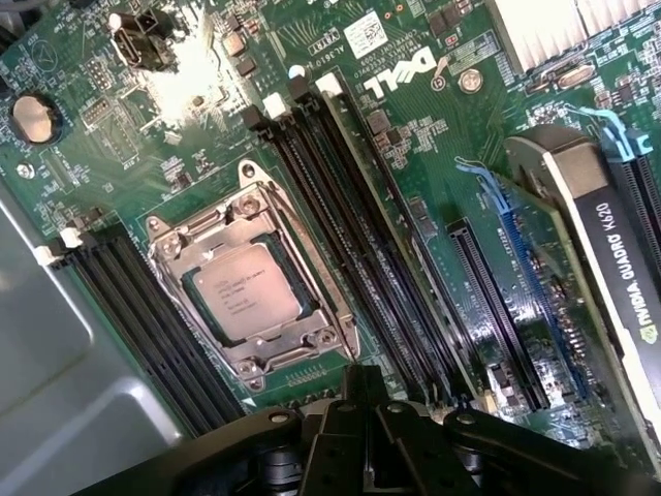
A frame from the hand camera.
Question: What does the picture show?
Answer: A gripper hovers over a green Dell computer motherboard with a processor, memory slots and a graphics card.

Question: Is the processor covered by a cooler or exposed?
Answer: Exposed

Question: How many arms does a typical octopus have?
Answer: Eight

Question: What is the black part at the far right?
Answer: An NVIDIA Quadro K620 graphics card

Question: Judging by depth only, is the surface at [606, 141] nearer to the viewer than the surface at [114, 444]? Write 1 for yes and 0 for no.
Answer: 1

